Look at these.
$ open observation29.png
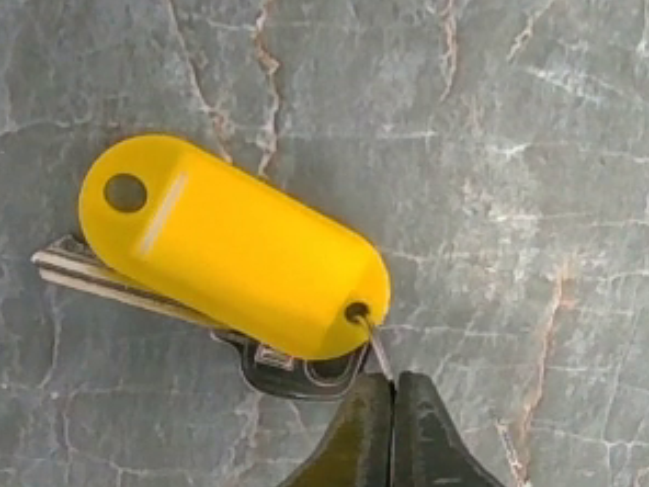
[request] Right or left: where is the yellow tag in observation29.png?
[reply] Left.
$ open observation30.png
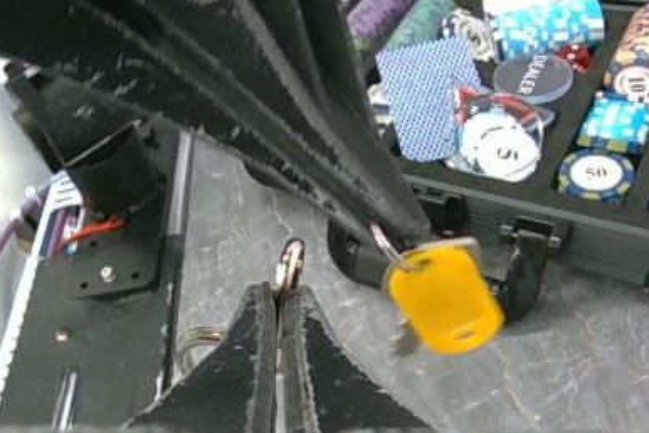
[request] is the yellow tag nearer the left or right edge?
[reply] Right.
